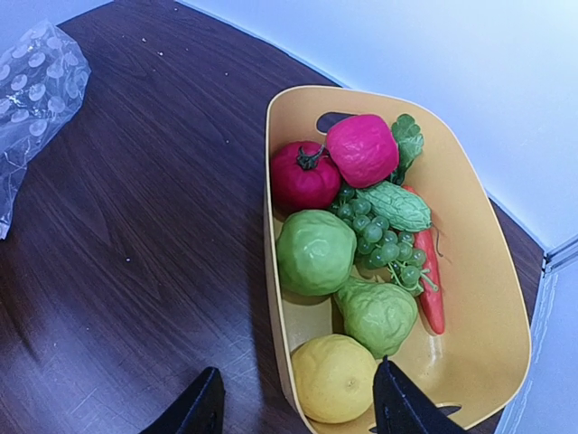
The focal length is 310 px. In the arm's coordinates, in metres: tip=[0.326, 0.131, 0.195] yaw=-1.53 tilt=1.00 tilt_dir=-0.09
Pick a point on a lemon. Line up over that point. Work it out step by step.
Lemon: pixel (334, 368)
Spot straight below the gripper: (256, 385)
Offset right in the image ≈ 0.050 m
Offset up in the image ≈ 0.012 m
Image right, in the arm's axes = (cos(yaw), sin(yaw)) = (cos(-1.53), sin(-1.53)) = (0.041, -0.999)
Image up, in the arm's axes = (-sin(yaw), cos(yaw)) = (0.999, 0.041)
Move = offset right · image right + offset up · image up = 0.050 · (0.041, -0.999) + 0.012 · (0.999, 0.041) = (0.014, -0.049) m
New position = tip + move = (0.326, 0.131) + (0.014, -0.049) = (0.340, 0.082) m
Distance to move = √(0.014² + (-0.049)²) = 0.051 m
Lined up before moving (within 0.02 m)? 0.051 ≥ 0.02, so no
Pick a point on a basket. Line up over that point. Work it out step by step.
Basket: pixel (470, 368)
Spot straight below the gripper: (256, 385)
Offset right in the image ≈ 0.196 m
Offset up in the image ≈ -0.001 m
Image right, in the arm's axes = (cos(yaw), sin(yaw)) = (cos(-1.53), sin(-1.53)) = (0.041, -0.999)
Image up, in the arm's axes = (-sin(yaw), cos(yaw)) = (0.999, 0.041)
Move = offset right · image right + offset up · image up = 0.196 · (0.041, -0.999) + (-0.001) · (0.999, 0.041) = (0.007, -0.196) m
New position = tip + move = (0.326, 0.131) + (0.007, -0.196) = (0.333, -0.065) m
Distance to move = √(0.007² + (-0.196)²) = 0.196 m
Lined up before moving (within 0.02 m)? 0.196 ≥ 0.02, so no
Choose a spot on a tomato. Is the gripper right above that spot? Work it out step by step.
Tomato: pixel (305, 178)
Spot straight below the gripper: (256, 385)
Offset right in the image ≈ 0.032 m
Offset up in the image ≈ 0.181 m
Image right, in the arm's axes = (cos(yaw), sin(yaw)) = (cos(-1.53), sin(-1.53)) = (0.041, -0.999)
Image up, in the arm's axes = (-sin(yaw), cos(yaw)) = (0.999, 0.041)
Move = offset right · image right + offset up · image up = 0.032 · (0.041, -0.999) + 0.181 · (0.999, 0.041) = (0.182, -0.025) m
New position = tip + move = (0.326, 0.131) + (0.182, -0.025) = (0.508, 0.106) m
Distance to move = √(0.182² + (-0.025)²) = 0.184 m
Lined up (within 0.02 m)? 0.184 ≥ 0.02, so no
